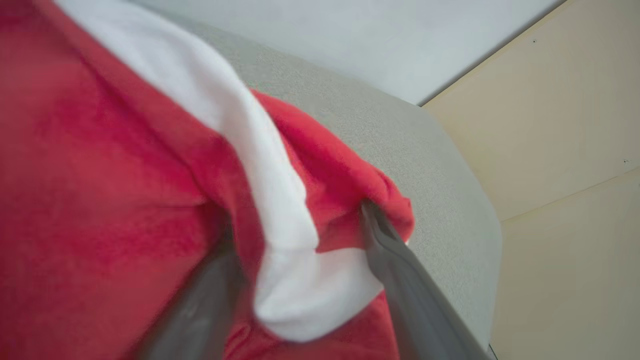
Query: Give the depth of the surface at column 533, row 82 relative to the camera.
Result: About 563 mm from the camera.
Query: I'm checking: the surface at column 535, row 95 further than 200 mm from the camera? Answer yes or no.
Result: Yes.
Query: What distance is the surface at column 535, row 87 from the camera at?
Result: It's about 565 mm away.
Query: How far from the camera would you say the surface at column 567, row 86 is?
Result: Around 524 mm.
